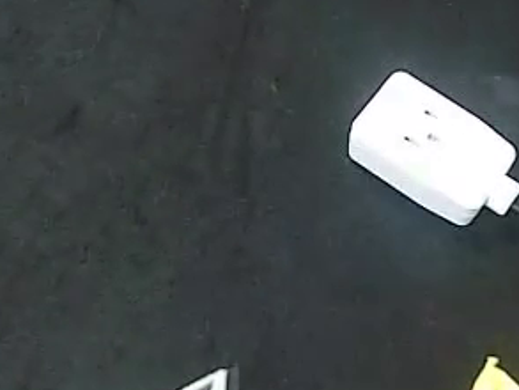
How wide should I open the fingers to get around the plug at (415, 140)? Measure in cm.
3.2 cm
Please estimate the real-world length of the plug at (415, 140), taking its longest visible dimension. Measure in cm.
5.5 cm
